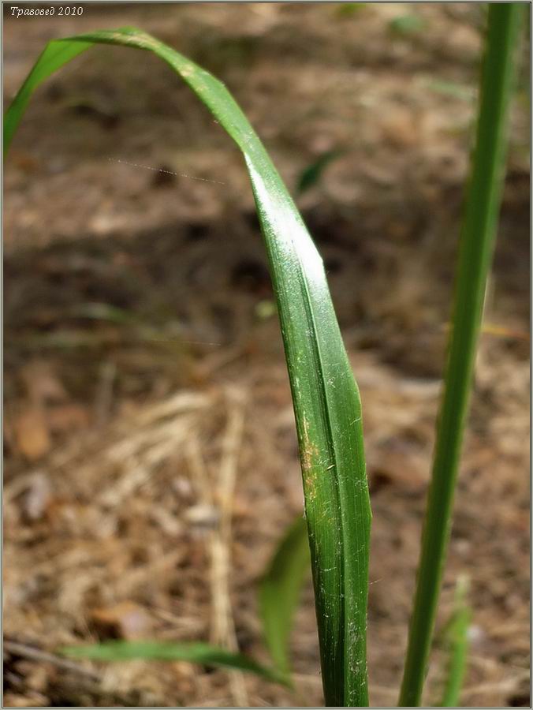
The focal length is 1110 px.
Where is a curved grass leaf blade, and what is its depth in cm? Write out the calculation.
Position in the image: (307, 373)
Endpoints: (142, 32), (364, 704)
Apparent size = sqrt((364 - 142)**2 + (704 - 32)**2) = 708 px
True size ~ 11.0 cm
Depth = focal length * true size / apparent size = 1110 * 11.0 / 708 = 17.2 cm
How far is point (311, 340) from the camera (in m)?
0.171
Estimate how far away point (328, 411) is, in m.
0.171
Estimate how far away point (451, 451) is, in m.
0.184
